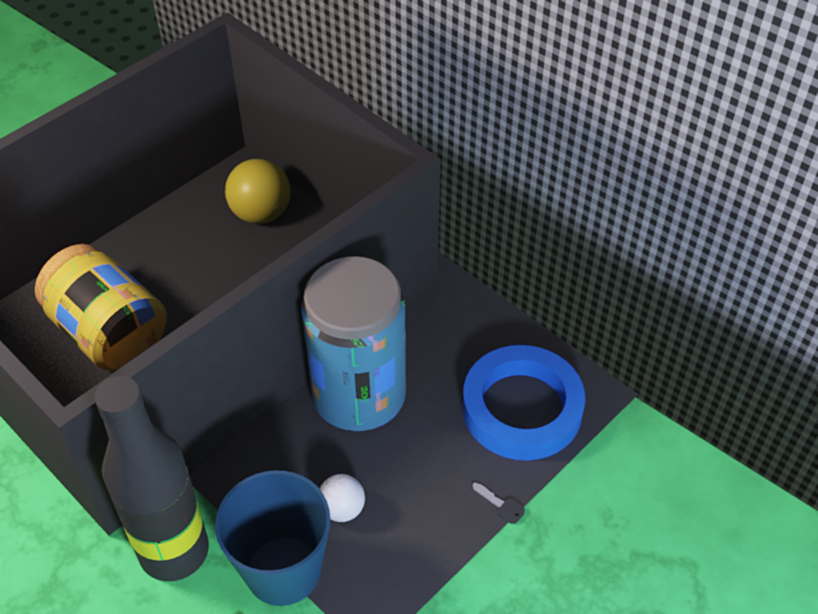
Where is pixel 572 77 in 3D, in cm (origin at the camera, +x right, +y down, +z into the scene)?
(18.9, -26.5, 129.4)

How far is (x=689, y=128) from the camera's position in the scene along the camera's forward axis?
122.3 cm

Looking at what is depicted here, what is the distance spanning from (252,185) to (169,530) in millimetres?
394

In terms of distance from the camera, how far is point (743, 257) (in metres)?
1.29

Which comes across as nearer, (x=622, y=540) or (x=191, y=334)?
(x=191, y=334)

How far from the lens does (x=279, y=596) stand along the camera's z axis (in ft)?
2.91

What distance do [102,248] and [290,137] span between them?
0.23m

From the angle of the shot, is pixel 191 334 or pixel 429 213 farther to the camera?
pixel 429 213

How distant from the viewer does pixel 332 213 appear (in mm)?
1180

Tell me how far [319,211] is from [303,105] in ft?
0.43

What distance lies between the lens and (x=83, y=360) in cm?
106.1

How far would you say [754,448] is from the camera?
1498 millimetres

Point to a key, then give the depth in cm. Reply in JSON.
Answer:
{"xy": [504, 507], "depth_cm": 96.2}

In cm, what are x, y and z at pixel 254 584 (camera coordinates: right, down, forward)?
(-12.0, 21.6, 86.9)

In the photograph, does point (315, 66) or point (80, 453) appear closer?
point (80, 453)

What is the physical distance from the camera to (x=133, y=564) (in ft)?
3.06

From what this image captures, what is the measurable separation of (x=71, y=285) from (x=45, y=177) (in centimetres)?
11.8

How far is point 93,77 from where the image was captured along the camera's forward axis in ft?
4.35
